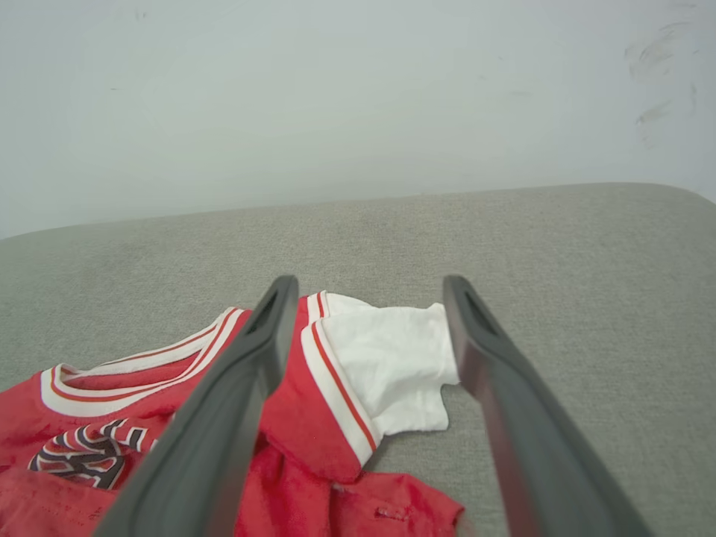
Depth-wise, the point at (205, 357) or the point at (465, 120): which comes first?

point at (205, 357)

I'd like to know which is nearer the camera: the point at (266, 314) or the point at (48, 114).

point at (266, 314)

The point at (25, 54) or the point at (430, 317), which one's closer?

point at (430, 317)

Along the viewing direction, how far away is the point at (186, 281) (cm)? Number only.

38.3

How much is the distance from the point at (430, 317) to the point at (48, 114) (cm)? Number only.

78.7

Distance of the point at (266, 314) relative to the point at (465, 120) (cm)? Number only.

56.5

